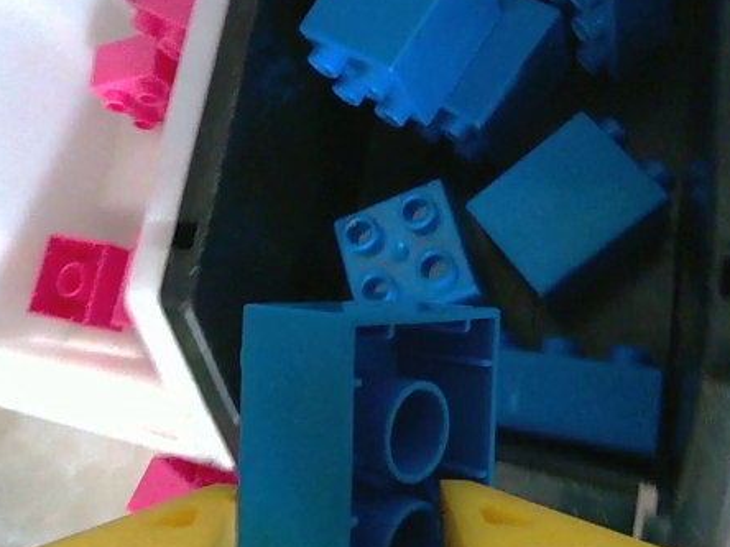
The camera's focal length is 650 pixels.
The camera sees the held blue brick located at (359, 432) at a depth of 80 mm.
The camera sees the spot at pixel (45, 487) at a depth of 249 mm.
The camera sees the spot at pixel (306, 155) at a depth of 184 mm.
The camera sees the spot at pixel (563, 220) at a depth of 162 mm.
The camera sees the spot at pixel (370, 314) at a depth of 76 mm.
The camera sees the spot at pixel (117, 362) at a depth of 200 mm.
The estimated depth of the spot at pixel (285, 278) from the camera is 178 mm.
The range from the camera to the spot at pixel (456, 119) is 182 mm.
